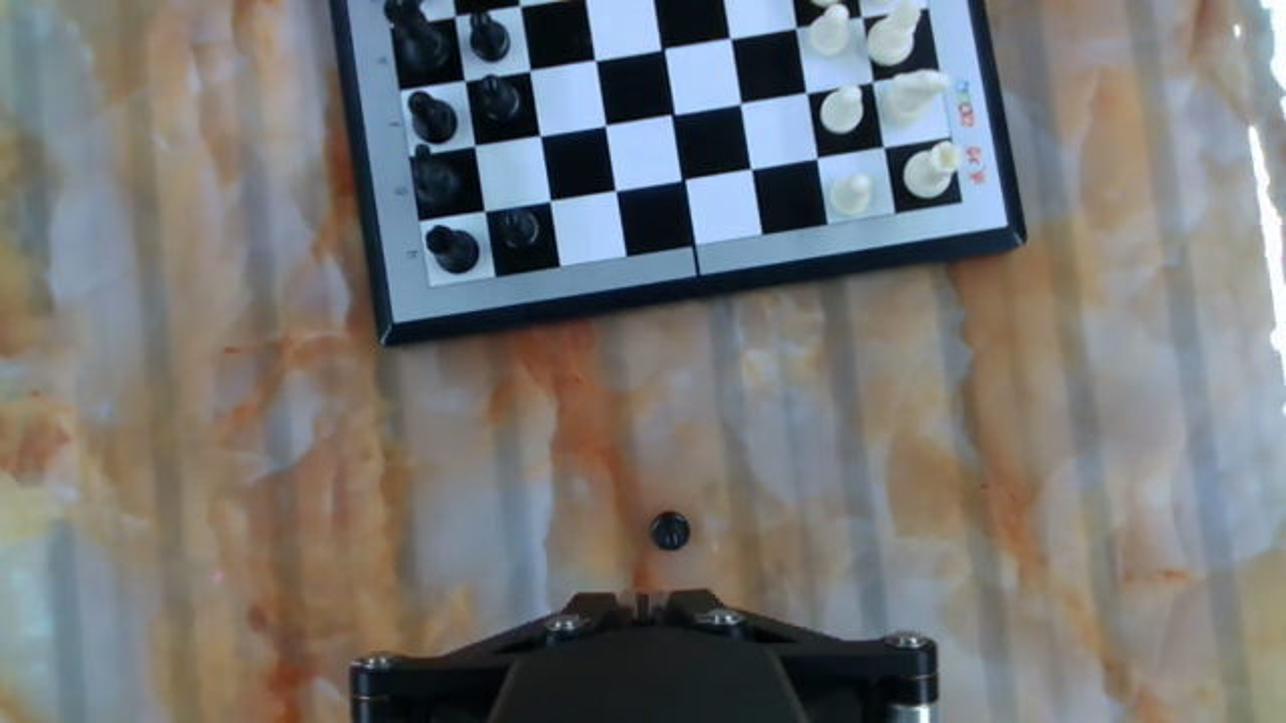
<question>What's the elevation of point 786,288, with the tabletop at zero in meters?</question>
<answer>approximately 0.000 metres</answer>
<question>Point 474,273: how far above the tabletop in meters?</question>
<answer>approximately 0.015 metres</answer>
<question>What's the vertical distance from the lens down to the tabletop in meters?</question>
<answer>approximately 0.316 metres</answer>
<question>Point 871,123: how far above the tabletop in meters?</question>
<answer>approximately 0.016 metres</answer>
